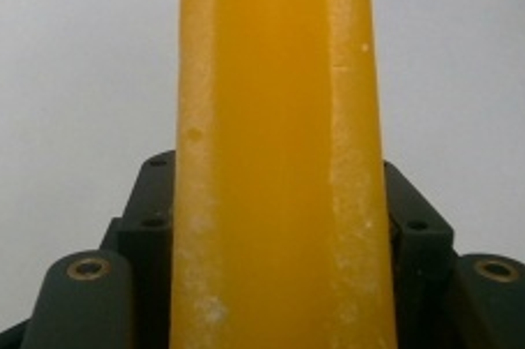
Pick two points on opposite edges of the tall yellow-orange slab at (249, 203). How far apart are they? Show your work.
Actual size ~ 3.2 cm
Edge pixels: (176, 203), (382, 203)
Size in pixels = 382 - 176 = 206 px
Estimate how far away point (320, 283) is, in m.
0.073
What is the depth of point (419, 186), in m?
0.238
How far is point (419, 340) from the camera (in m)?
0.085
